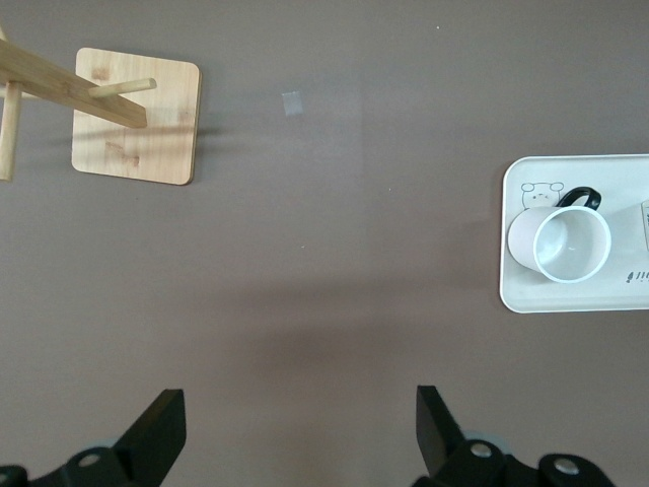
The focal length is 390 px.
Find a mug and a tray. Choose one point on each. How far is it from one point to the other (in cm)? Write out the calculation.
Mug: at (562, 240), depth: about 55.5 cm
Tray: at (534, 182), depth: about 54.2 cm
Gap across the image: about 9.4 cm
Depth gap = 55.5 - 54.2 = 1.3 cm
Total distance = sqrt(gap across the image^2 + depth gap^2) = sqrt(9.4^2 + 1.3^2) = 9.5 cm
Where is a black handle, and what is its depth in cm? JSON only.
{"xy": [573, 195], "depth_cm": 53.7}
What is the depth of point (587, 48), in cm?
52.1
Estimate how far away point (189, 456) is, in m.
0.594
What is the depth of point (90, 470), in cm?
9.9
